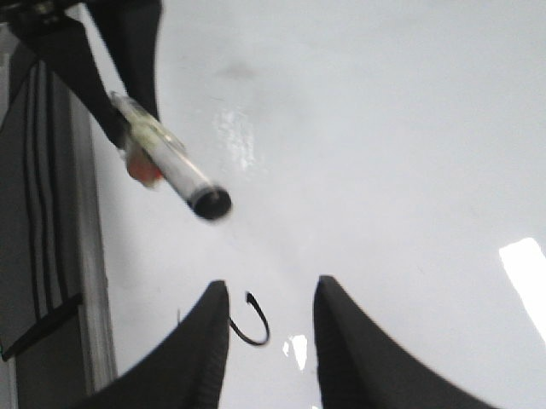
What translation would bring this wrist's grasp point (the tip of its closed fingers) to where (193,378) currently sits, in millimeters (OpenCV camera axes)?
(-14, -2, -49)

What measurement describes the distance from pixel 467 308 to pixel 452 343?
2.8cm

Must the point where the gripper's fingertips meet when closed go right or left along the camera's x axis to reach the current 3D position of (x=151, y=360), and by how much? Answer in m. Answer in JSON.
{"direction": "left", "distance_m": 0.023}

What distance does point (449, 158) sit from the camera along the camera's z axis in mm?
338

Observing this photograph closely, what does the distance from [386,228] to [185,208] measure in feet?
0.55

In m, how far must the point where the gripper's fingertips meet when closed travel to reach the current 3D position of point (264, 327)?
0.21

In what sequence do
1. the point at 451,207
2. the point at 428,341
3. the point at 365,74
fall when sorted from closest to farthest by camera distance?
the point at 428,341 < the point at 451,207 < the point at 365,74

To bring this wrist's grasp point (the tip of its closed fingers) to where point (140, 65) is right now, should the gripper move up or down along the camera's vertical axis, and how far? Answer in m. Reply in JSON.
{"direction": "up", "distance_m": 0.094}

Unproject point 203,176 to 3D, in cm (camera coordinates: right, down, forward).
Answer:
(-2.7, -0.7, 15.3)

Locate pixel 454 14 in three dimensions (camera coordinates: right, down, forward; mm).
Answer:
(162, -166, 384)

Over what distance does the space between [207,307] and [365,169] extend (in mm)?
270

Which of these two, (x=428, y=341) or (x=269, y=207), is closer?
(x=428, y=341)

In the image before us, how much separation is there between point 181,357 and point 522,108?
0.36m

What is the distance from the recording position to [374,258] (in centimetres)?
32.1

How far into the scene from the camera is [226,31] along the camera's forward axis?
0.42 metres

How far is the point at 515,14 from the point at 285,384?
369mm

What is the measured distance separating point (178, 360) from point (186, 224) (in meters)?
0.28

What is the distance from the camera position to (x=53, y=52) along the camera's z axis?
17.3 centimetres

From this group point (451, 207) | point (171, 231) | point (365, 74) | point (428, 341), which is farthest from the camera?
point (365, 74)

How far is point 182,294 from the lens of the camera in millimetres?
334

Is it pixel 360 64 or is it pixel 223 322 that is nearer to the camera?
pixel 223 322

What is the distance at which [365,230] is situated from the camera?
0.33 metres

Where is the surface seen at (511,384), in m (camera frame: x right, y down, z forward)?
(0.157, 0.127, 0.282)

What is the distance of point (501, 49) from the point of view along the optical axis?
36.4cm

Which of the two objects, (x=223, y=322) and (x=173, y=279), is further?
(x=173, y=279)

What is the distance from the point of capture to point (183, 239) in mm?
349

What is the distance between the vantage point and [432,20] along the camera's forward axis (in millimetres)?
386
